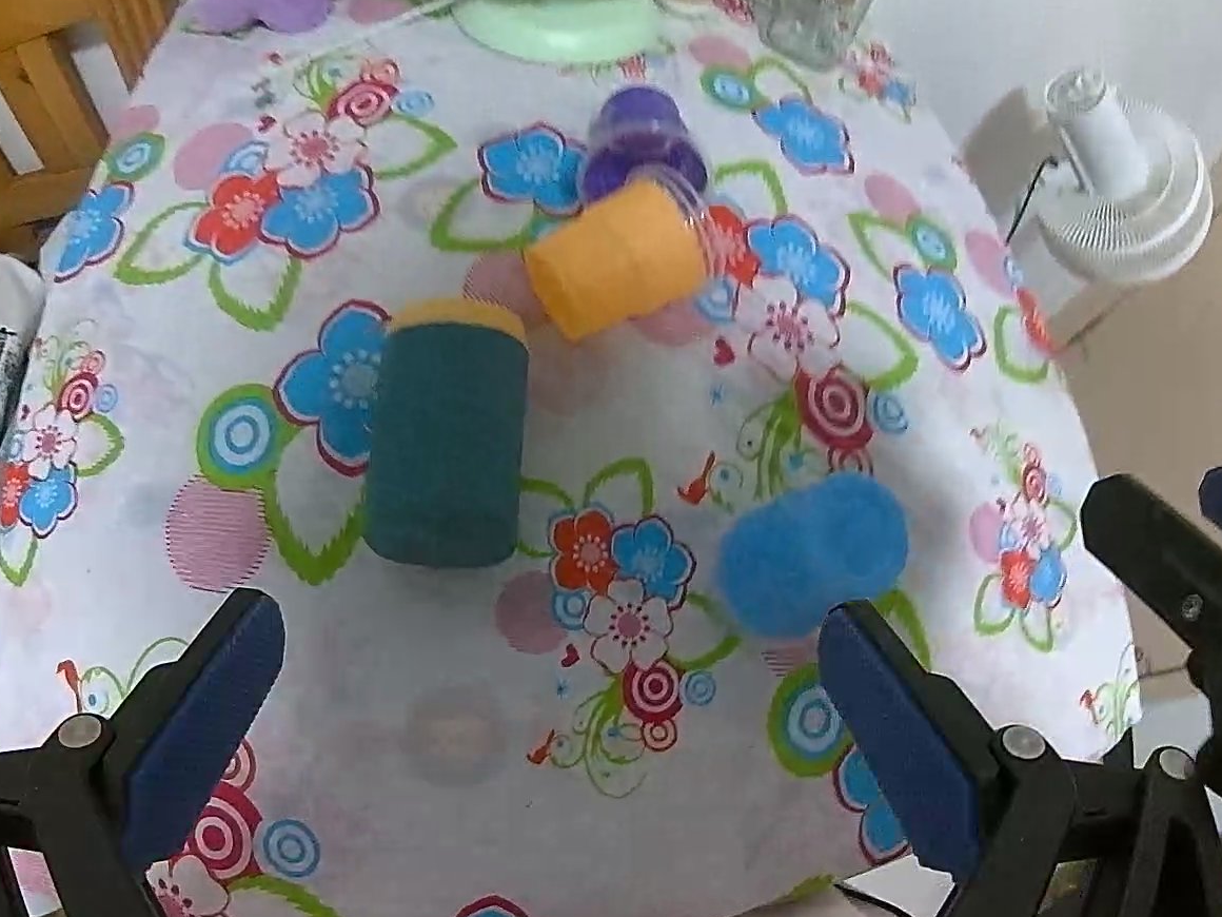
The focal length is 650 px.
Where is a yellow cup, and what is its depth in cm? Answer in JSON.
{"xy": [631, 256], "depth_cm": 30.6}
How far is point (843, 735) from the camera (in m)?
0.273
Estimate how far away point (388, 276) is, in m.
0.357
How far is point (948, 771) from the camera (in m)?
0.062
